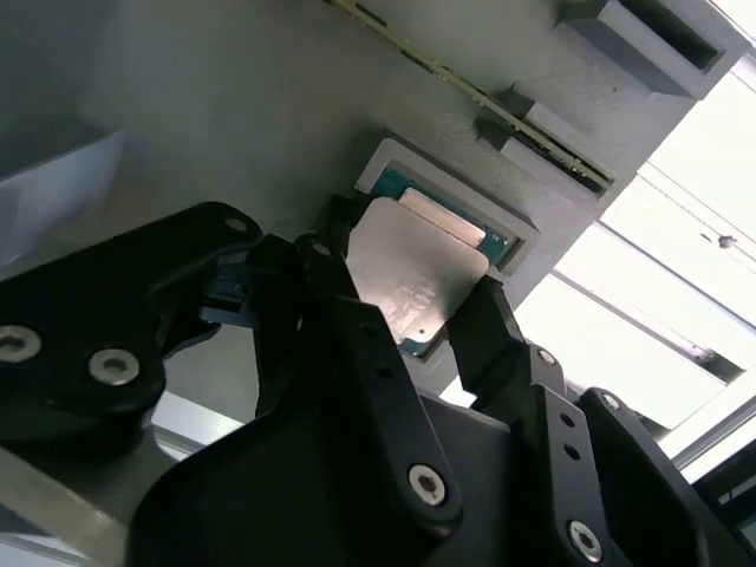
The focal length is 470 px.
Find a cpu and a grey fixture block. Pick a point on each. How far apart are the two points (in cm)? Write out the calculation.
Cpu: at (416, 273), depth ~ 14.6 cm
Grey fixture block: at (57, 195), depth ~ 12.4 cm
Difference across the image ~ 10.0 cm
Depth difference = 14.6 - 12.4 = 2.2 cm
Distance = sqrt(difference across the image**2 + depth difference**2) = sqrt(10.0**2 + 2.2**2) = 10.2 cm
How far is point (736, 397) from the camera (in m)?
0.197
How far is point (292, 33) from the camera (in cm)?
12.8
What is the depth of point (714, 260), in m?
0.169
